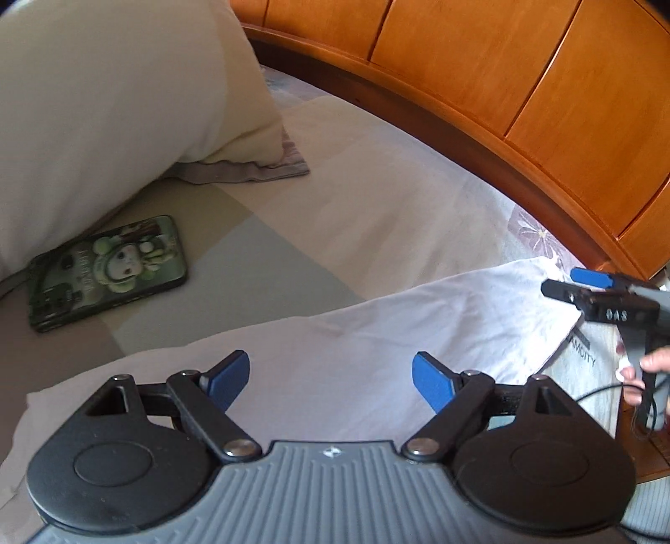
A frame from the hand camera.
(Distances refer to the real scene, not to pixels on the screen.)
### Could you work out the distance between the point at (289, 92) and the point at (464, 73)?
28.2 cm

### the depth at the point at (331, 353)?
23.4 cm

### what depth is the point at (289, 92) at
44.2 cm

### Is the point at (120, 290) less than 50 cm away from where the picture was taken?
yes

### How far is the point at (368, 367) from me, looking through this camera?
23.4 cm

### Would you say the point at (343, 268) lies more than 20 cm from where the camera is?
yes

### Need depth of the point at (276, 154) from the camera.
33.2 cm

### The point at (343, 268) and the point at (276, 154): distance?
16.1 cm

